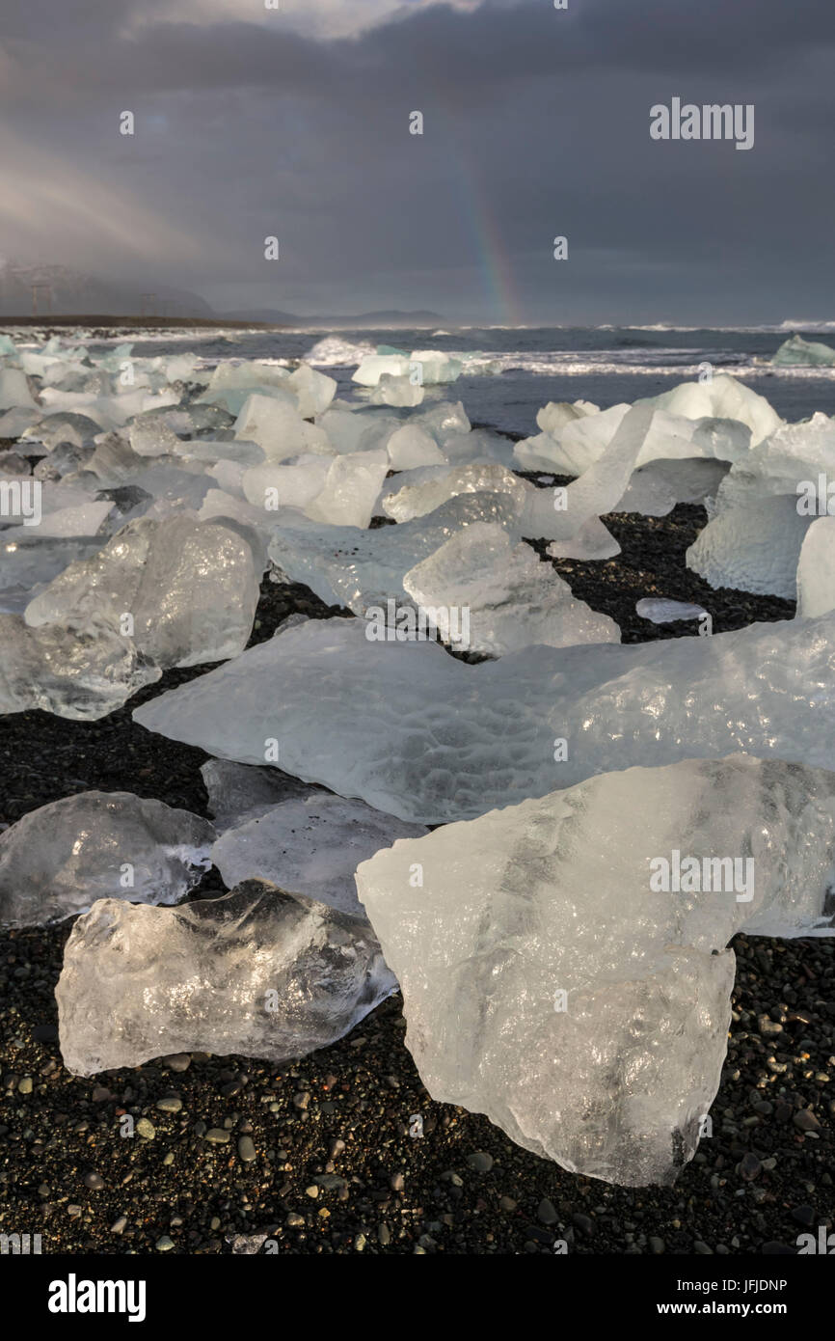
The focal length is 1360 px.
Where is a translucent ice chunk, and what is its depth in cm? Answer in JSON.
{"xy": [213, 978], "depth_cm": 173.4}
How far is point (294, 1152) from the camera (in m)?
1.609
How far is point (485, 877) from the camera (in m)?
1.698
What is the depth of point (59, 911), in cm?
192.6
